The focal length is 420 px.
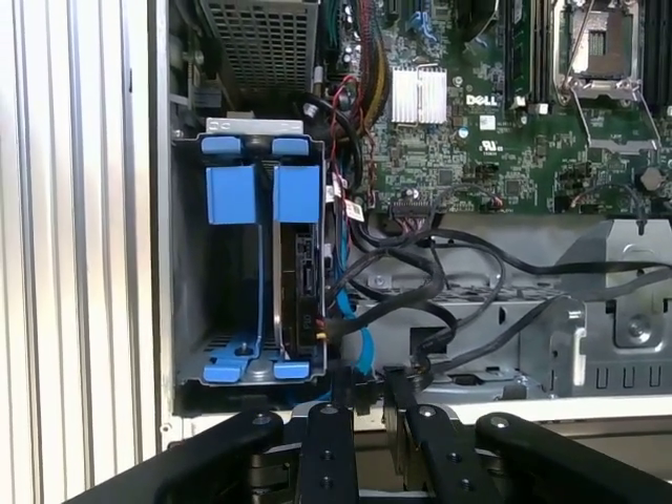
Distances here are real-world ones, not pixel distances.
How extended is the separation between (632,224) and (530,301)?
0.087m

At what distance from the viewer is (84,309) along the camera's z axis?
1.078 ft

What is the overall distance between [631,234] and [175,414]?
292 millimetres

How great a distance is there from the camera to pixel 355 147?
0.872 feet

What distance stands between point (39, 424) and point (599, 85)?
0.531 metres

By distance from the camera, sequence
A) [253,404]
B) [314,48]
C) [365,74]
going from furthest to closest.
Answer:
1. [365,74]
2. [314,48]
3. [253,404]

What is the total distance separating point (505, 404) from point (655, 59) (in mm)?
342

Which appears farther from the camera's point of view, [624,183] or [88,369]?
[624,183]

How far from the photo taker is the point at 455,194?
0.339 m

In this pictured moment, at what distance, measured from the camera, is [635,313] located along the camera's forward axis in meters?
0.272

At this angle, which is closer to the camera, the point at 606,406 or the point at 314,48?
the point at 606,406

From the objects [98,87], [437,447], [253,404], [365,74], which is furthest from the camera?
[98,87]

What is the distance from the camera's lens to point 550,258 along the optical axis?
0.363m

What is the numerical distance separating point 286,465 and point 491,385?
0.582ft

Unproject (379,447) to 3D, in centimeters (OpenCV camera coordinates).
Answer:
(2.0, 8.5, 18.6)

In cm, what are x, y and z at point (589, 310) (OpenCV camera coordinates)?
(16.7, 3.4, 27.0)

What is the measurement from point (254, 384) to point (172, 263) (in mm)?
67

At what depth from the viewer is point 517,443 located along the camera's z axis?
0.092m

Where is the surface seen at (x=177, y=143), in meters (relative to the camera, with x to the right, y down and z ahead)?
(-0.070, -0.051, 0.186)

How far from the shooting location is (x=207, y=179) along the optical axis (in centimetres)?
19.0

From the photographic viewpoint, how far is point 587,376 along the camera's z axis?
10.60 inches

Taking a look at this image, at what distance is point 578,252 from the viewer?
11.62 inches

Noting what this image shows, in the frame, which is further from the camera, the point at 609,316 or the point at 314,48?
the point at 609,316
